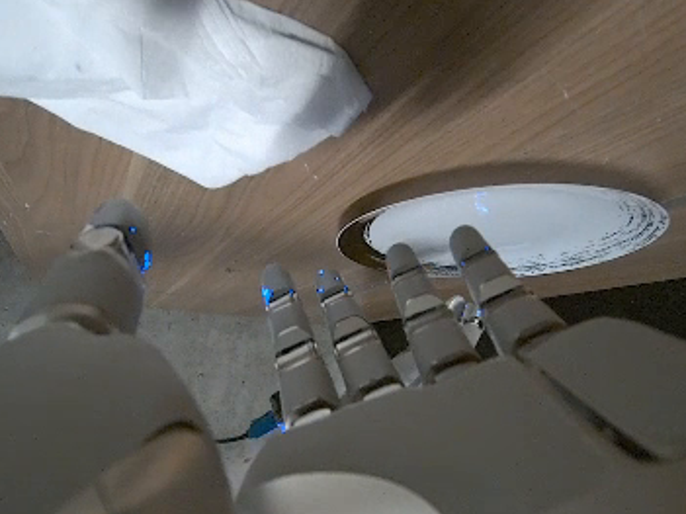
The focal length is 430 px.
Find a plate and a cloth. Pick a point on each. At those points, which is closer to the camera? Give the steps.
Plate: at (514, 229), depth ≈ 39.5 cm
Cloth: at (143, 45), depth ≈ 18.0 cm
Compare the depths: 18.0 < 39.5
Closer to the camera: cloth
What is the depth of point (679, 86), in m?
0.20
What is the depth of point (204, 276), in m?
0.64
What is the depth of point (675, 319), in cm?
53.9
